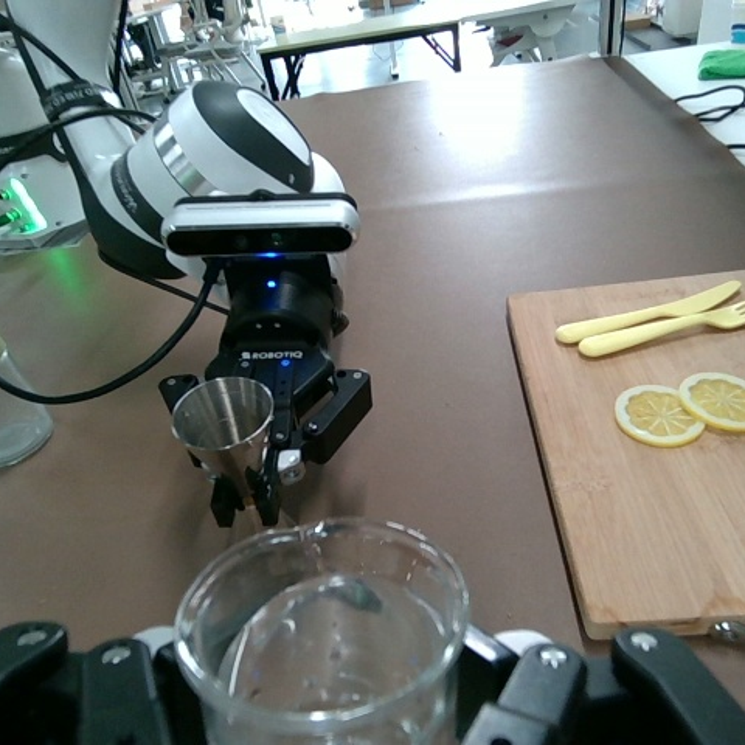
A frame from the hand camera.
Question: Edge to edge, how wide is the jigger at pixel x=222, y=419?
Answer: About 46 mm

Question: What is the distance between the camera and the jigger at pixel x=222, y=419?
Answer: About 298 mm

